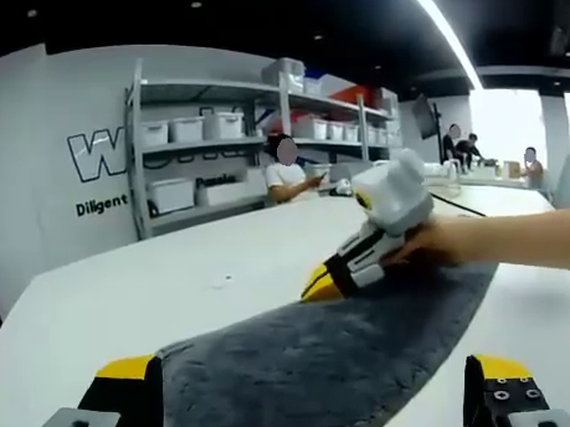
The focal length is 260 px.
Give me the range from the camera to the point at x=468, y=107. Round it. 505 cm
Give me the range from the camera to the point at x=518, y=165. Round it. 277 cm
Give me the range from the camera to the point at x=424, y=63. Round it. 405 cm
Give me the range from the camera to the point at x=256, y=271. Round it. 43 cm
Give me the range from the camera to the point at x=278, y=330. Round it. 24 cm
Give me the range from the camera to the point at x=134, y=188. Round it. 218 cm
